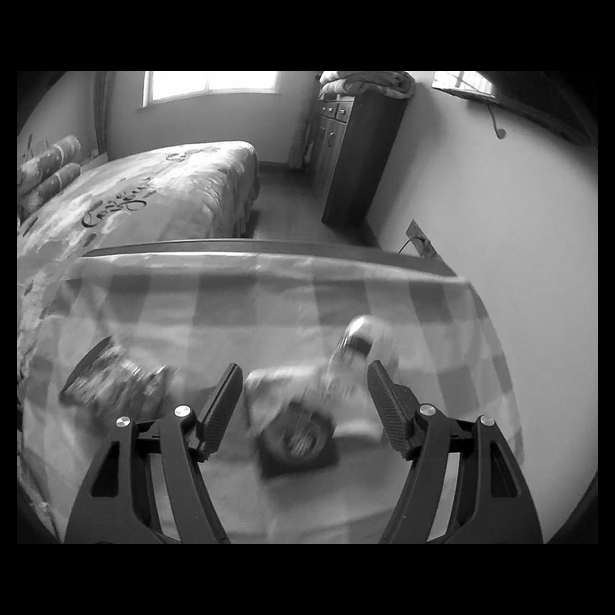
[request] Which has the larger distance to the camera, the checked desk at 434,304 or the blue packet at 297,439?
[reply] the checked desk
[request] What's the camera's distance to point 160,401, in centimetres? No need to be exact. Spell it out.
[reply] twelve centimetres
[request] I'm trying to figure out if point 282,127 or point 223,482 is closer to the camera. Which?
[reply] point 223,482
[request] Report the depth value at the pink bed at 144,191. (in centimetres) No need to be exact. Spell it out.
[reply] fifty centimetres
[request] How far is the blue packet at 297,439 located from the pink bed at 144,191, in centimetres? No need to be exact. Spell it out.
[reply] seventy-eight centimetres
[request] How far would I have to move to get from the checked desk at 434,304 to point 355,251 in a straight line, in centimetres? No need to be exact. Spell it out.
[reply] twelve centimetres
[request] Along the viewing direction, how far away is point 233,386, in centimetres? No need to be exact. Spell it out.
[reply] ten centimetres
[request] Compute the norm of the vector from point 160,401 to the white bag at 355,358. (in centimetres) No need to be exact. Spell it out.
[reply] fifteen centimetres
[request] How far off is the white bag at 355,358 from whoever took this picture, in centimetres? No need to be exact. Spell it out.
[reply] sixteen centimetres
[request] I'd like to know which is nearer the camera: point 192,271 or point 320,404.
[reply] point 320,404
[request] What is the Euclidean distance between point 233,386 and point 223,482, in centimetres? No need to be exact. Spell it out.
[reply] eight centimetres
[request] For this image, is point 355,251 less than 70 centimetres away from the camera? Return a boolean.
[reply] true
